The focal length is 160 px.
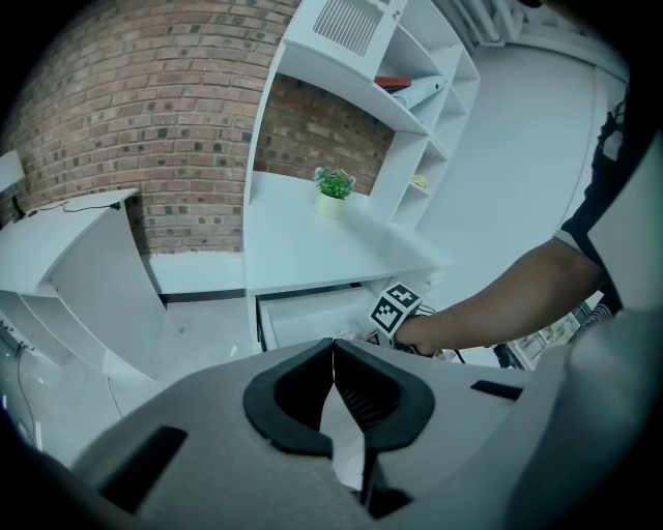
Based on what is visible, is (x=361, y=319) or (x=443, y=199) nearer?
(x=361, y=319)

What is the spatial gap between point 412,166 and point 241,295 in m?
1.32

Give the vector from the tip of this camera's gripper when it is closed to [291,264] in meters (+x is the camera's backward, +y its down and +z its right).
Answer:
(-0.195, -0.048, -0.087)

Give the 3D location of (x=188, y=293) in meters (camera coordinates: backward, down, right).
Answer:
(-0.797, 0.208, -0.932)

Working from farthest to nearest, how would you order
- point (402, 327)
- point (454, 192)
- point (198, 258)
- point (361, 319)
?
point (454, 192)
point (198, 258)
point (361, 319)
point (402, 327)

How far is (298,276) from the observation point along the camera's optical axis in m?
0.28

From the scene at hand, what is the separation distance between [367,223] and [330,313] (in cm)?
44.4

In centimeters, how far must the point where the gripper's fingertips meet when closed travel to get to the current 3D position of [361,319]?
42.2

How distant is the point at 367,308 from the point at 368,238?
0.816 ft

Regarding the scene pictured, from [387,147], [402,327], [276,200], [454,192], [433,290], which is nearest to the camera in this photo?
[402,327]

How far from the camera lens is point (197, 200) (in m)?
0.59

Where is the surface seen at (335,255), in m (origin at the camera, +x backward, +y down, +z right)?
(-0.386, -0.016, 0.009)

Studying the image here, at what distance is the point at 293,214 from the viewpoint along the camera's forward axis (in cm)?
51.3

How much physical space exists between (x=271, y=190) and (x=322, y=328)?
2.055 feet

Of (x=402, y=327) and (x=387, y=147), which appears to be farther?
(x=387, y=147)

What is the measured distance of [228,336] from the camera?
0.78 metres

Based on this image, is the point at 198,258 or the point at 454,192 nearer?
the point at 198,258

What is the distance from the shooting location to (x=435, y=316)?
0.744 ft

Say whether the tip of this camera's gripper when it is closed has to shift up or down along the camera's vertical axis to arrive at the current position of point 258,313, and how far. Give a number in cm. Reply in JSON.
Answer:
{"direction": "down", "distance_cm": 7.0}

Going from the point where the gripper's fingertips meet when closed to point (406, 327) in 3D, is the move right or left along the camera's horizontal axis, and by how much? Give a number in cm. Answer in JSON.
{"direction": "right", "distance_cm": 12.5}

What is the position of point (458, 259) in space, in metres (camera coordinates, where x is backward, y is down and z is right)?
(-0.971, -0.017, 0.936)

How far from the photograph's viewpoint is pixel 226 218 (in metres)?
0.72

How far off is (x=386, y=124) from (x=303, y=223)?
773 mm

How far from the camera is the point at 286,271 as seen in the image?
0.28 m

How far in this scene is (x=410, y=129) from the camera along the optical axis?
0.61 meters

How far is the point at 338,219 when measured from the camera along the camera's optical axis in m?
0.61

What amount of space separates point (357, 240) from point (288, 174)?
538 mm
